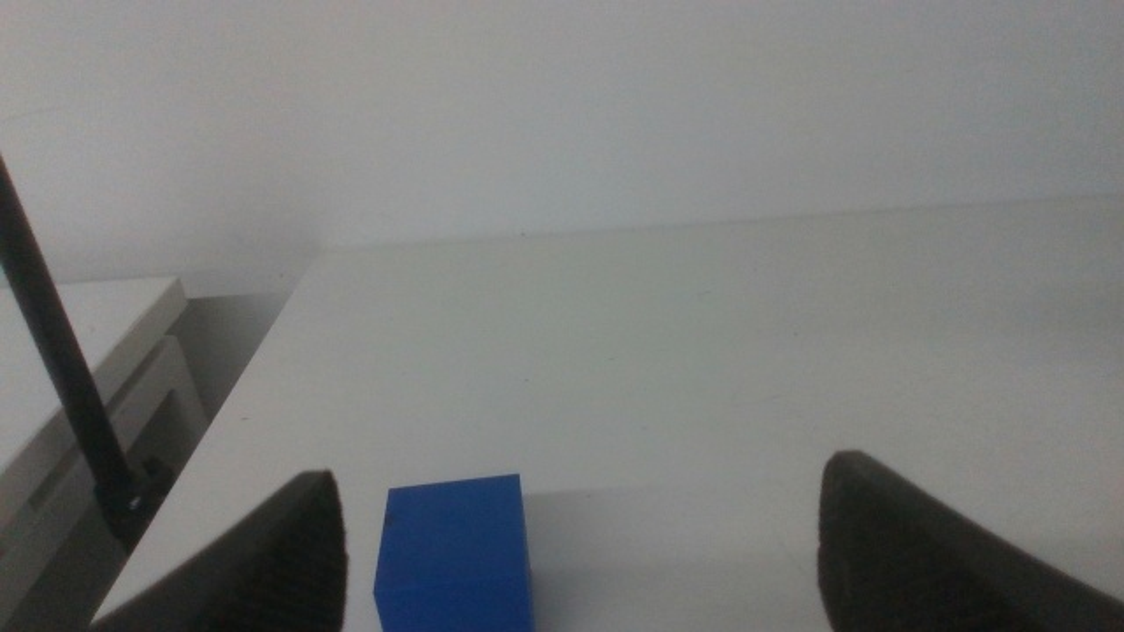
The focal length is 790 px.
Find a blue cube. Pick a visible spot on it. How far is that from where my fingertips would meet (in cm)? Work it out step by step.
Where the fingertips would meet: at (587, 524), depth ≈ 11.9 cm
Blue cube: at (453, 567), depth ≈ 27.2 cm
Forward = object depth - fingertip depth = 27.2 - 11.9 = 15.3 cm
Right of the fingertips ≈ -4.1 cm
Down from the fingertips ≈ 5.5 cm
Straight-line distance = √(forward² + right² + down²) = √(15.3² + (-4.1)² + 5.5²) = 16.8 cm
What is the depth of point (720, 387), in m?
0.447
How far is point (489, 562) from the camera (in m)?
0.274
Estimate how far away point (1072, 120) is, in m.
0.606
